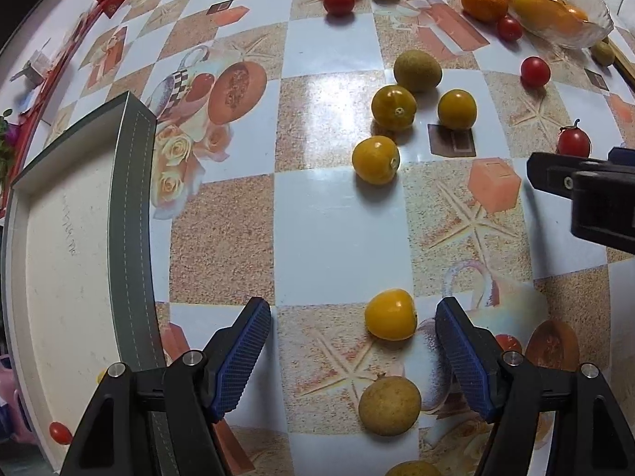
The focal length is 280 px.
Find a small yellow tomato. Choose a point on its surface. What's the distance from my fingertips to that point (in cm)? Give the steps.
Where the fingertips would meet: pixel (352, 300), depth ≈ 13.1 cm
Small yellow tomato: pixel (390, 313), depth ≈ 10.6 cm
Ahead = object depth − fingertip depth = 10.6 − 13.1 = -2.5 cm
Right of the fingertips ≈ 1.5 cm
Down from the fingertips ≈ -0.1 cm
Straight-line distance = √(ahead² + right² + down²) = √((-2.5)² + 1.5² + (-0.1)²) = 2.9 cm
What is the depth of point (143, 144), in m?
0.139
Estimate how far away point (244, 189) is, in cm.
14.0
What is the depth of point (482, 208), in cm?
13.1
